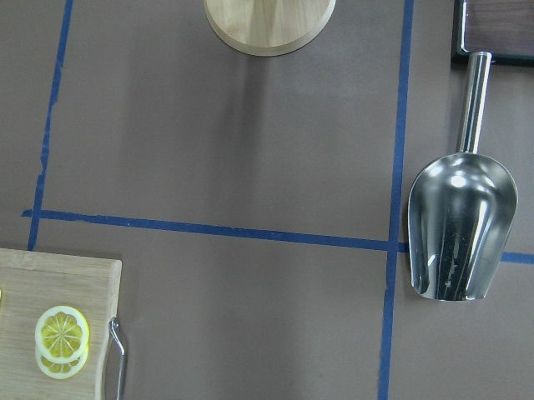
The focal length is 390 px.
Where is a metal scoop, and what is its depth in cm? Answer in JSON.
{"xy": [462, 202], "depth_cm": 36.9}
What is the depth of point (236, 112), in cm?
43.7
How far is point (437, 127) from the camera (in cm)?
41.4
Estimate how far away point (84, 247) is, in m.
0.438
